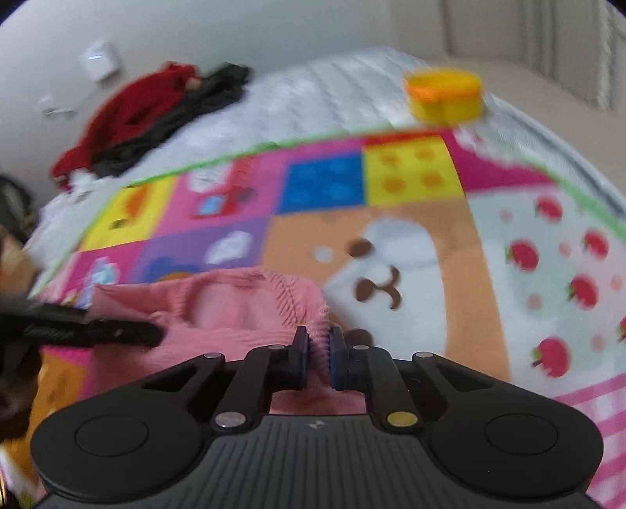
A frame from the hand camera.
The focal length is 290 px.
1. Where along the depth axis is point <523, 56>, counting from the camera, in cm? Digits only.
93.6
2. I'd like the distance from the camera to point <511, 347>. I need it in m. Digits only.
0.172
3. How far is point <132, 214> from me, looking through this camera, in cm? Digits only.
43.8
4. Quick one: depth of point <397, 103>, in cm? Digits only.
48.6
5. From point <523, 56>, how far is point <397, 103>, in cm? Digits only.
128.3
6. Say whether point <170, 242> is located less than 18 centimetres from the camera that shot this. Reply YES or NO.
NO.
